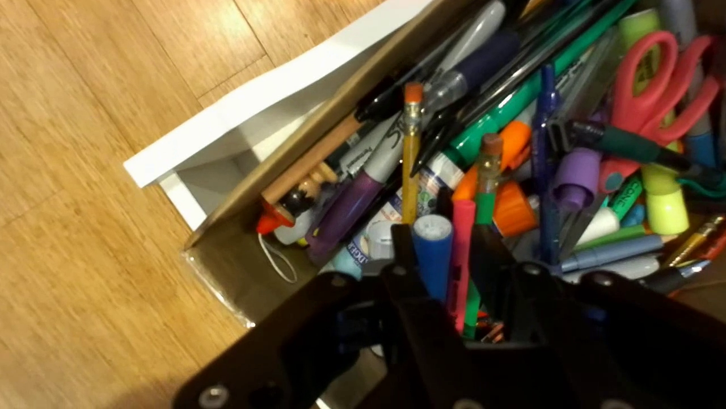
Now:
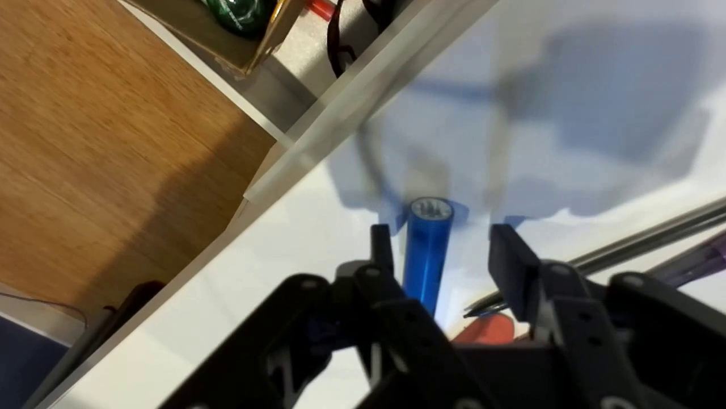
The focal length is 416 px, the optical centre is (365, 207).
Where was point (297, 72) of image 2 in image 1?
hidden
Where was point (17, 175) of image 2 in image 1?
out of view
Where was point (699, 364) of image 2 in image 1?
on the gripper
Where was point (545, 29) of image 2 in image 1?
out of view
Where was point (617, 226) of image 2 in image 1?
out of view
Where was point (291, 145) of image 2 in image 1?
out of view
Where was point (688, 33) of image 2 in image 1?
out of view
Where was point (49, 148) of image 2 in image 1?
out of view
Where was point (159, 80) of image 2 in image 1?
[168, 277]
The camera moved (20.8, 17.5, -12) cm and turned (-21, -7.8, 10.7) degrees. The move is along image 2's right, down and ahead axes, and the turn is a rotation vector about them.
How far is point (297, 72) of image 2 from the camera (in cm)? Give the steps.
In image 1: hidden, so can't triangulate
Estimated depth ≈ 53.8 cm
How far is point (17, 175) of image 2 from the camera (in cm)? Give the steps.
In image 1: out of view, so can't triangulate
Estimated depth ≈ 105.7 cm
